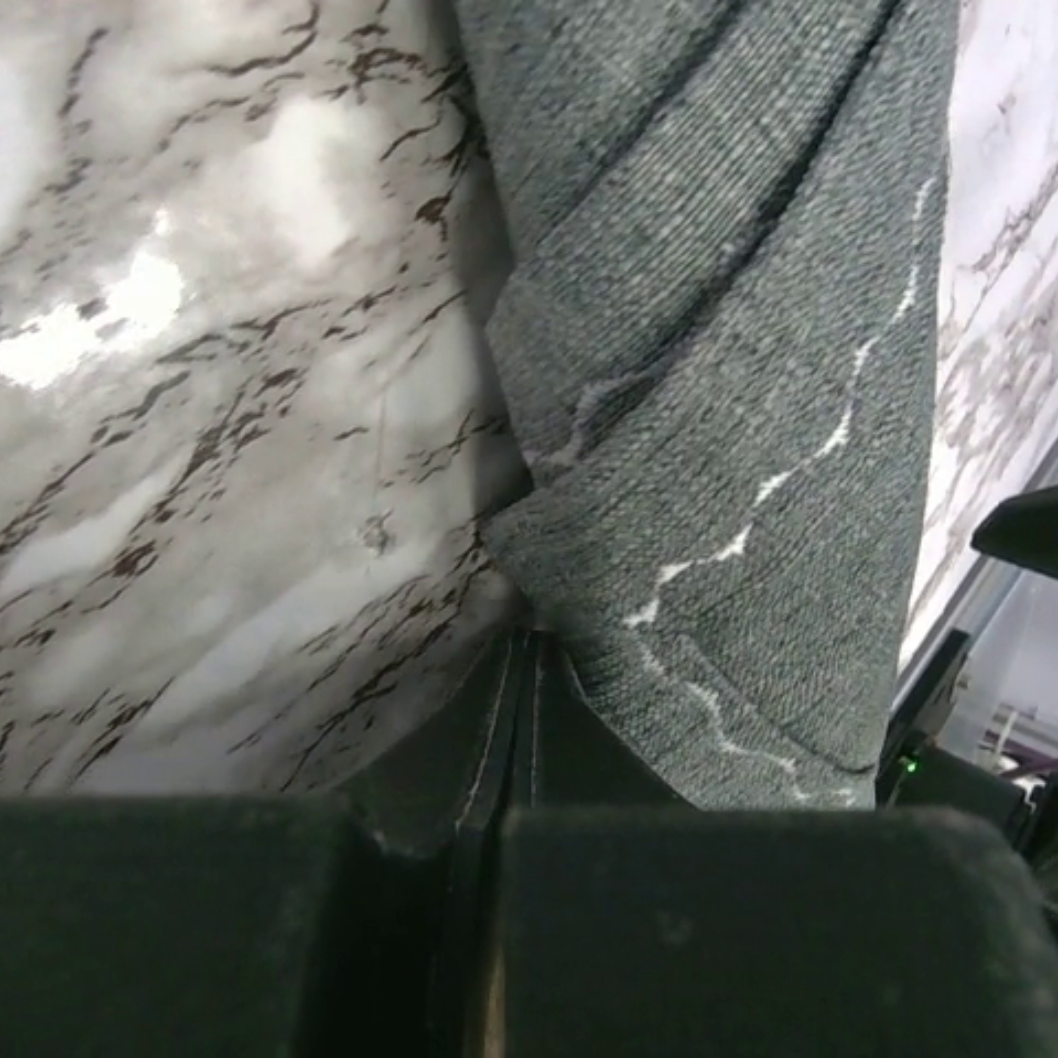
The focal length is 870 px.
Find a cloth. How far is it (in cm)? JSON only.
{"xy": [721, 166], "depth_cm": 9.0}
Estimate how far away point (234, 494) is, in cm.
10.0
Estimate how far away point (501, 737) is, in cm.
9.6
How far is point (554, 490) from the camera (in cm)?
11.0
